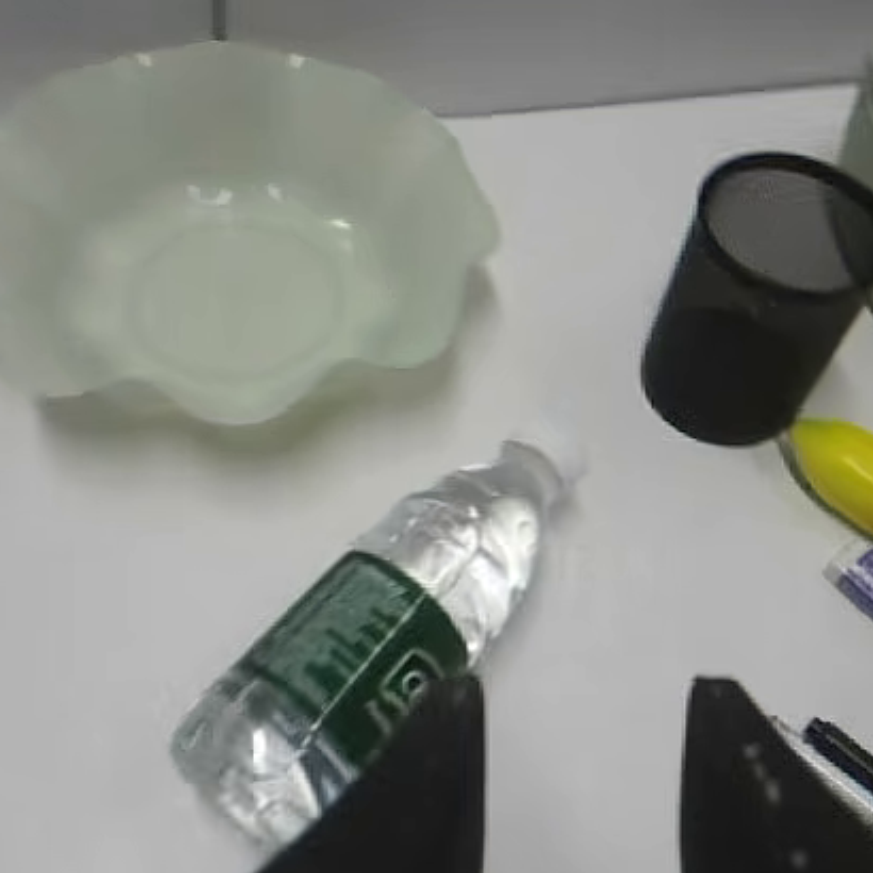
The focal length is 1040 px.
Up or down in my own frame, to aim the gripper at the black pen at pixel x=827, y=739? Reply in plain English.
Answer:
It's down.
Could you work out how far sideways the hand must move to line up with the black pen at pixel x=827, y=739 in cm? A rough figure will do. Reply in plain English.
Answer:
Approximately 9 centimeters right.
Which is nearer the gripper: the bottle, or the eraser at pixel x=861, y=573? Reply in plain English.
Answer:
Looks like the bottle.
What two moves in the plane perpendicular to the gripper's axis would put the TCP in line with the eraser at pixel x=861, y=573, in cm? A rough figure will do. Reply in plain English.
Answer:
Move 12 centimeters right and 12 centimeters down.
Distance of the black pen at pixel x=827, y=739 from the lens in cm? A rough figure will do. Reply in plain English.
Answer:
Close to 39 centimeters.
